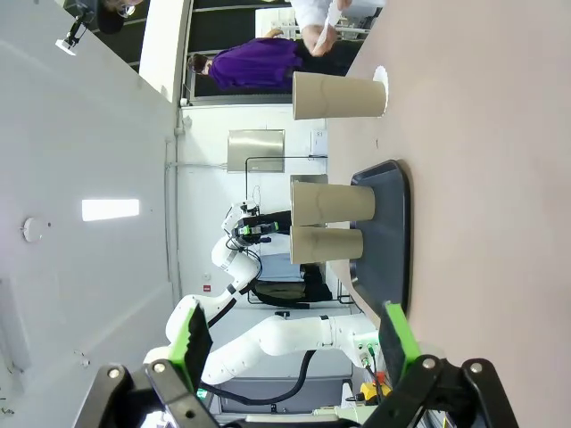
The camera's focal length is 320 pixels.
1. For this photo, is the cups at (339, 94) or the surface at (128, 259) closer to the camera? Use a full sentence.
Of the cups at (339, 94) and the surface at (128, 259), the shallower in depth is the cups at (339, 94).
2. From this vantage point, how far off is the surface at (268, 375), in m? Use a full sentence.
Measured from the camera, the surface at (268, 375) is 4.340 m away.
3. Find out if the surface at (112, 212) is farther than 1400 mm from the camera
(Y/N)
Y
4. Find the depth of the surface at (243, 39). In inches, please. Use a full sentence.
The depth of the surface at (243, 39) is 160.7 in.
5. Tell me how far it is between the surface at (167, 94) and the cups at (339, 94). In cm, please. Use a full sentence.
The distance separating the surface at (167, 94) and the cups at (339, 94) is roughly 400.8 cm.
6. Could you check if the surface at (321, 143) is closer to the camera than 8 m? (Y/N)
Y
